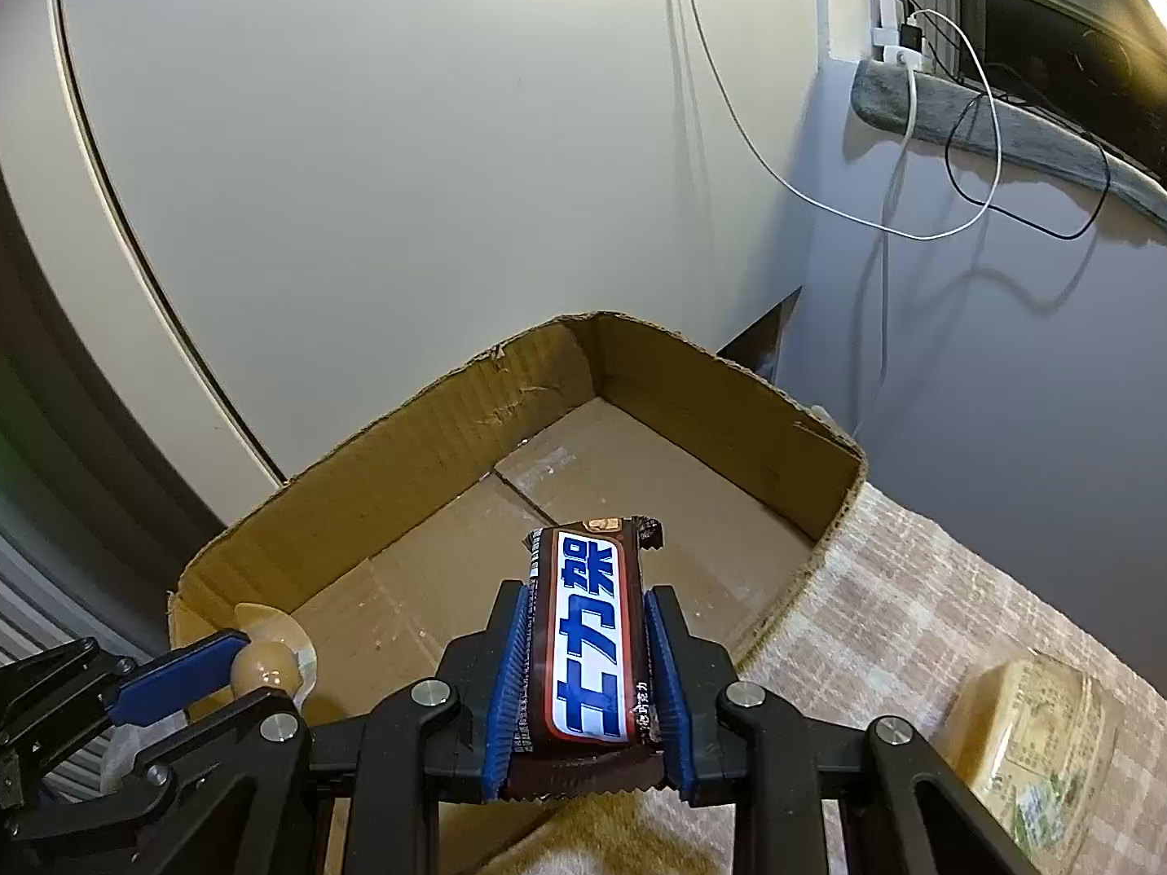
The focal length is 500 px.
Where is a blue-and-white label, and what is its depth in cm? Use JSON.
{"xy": [588, 675], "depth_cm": 9.6}
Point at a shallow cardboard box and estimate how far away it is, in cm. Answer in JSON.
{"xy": [389, 547], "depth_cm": 24.0}
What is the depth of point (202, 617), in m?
0.175
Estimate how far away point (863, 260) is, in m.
0.509
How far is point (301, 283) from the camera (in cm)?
19.8
